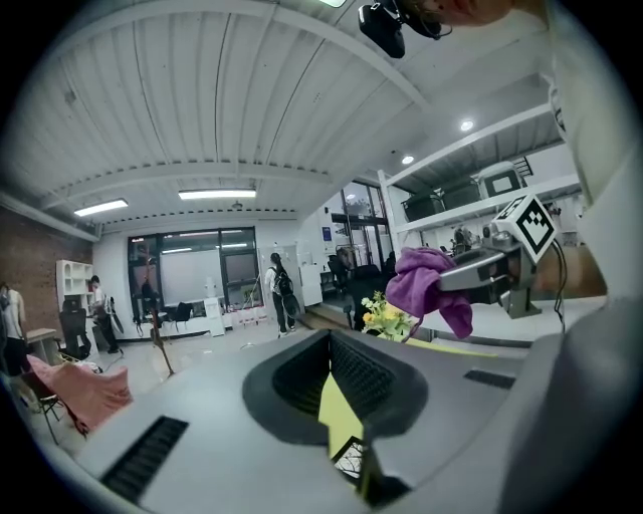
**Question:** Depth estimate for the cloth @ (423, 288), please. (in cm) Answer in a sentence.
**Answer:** The cloth @ (423, 288) lies at roughly 16.6 cm from the camera.

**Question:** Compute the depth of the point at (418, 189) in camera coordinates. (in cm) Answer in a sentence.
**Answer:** From the lens, the point at (418, 189) is about 140.4 cm away.

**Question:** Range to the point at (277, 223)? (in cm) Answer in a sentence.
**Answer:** The depth of the point at (277, 223) is 419.3 cm.

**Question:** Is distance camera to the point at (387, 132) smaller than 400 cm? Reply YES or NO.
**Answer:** YES

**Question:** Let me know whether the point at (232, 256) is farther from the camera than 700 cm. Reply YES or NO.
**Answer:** NO

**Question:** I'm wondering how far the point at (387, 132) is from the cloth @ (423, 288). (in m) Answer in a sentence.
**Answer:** The real-world distance between the cloth @ (423, 288) and the point at (387, 132) is approximately 2.418 m.

